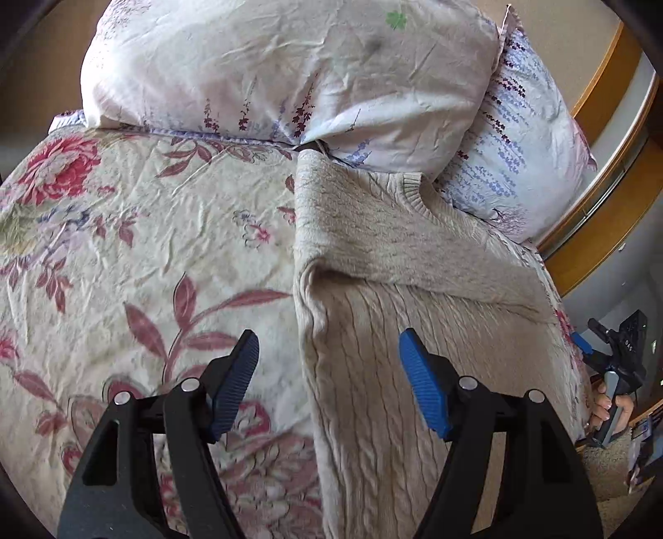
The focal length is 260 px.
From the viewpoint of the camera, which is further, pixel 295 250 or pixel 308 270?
pixel 295 250

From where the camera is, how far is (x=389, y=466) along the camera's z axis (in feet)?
0.372

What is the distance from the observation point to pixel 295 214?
0.214 m

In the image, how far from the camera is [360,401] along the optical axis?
0.131 m

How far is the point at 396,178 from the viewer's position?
30.4cm

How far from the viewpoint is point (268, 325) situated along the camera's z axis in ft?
0.481

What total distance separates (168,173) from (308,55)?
172 millimetres

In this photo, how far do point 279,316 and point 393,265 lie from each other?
10.9 centimetres

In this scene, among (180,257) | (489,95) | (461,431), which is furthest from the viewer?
(489,95)

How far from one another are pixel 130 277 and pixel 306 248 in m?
0.123

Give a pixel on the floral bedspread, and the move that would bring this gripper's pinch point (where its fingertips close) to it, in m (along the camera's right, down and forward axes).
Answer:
(137, 257), offset (-0.129, -0.043, 0.004)

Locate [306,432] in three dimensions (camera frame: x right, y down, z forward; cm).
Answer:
(-1.3, 8.6, 11.6)

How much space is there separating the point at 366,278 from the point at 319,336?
0.069m

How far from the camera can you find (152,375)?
100mm

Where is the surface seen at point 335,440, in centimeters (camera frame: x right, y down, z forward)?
(0.2, 8.4, 10.7)

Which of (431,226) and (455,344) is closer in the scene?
(455,344)

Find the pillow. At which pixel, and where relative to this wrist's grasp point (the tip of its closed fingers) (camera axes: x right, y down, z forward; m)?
(290, 71), offset (-0.038, -0.226, 0.056)

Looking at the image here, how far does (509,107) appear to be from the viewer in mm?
273

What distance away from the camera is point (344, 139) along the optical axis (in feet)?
0.890
